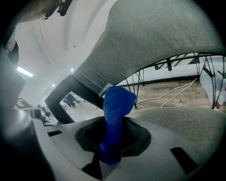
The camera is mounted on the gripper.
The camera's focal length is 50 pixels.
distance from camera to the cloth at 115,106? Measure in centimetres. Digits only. 9.2
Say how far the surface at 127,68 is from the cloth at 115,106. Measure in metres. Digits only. 0.108
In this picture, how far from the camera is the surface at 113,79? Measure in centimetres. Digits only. 15.4
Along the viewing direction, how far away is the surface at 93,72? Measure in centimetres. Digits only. 13.6
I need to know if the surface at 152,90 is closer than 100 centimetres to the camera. yes
